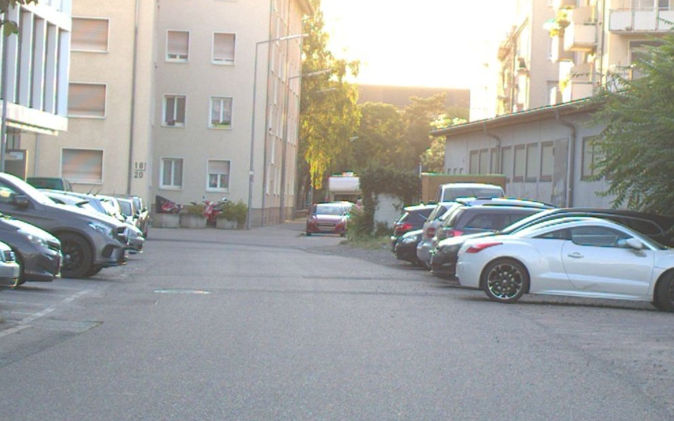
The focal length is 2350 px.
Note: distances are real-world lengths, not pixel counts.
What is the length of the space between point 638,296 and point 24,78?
35.4m

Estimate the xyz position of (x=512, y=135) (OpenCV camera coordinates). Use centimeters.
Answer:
(533, -225, 7124)

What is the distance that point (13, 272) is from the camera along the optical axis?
26888mm

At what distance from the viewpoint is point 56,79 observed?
75.3 meters

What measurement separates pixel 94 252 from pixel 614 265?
30.8 feet

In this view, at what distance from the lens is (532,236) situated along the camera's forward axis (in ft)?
116

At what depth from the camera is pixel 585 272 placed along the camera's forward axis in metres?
35.2

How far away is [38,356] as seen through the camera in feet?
70.4

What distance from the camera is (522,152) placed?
226ft

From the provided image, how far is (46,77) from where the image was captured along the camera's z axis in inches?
2862

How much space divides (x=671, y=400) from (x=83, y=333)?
8.62 m

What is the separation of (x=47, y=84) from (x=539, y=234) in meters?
39.2

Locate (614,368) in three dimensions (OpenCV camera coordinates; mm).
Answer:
(2537, 1437, 21385)

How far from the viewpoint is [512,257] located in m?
35.2

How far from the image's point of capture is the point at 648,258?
35.1m

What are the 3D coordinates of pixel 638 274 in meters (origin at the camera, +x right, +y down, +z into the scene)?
(4.52, 0.95, 35.11)
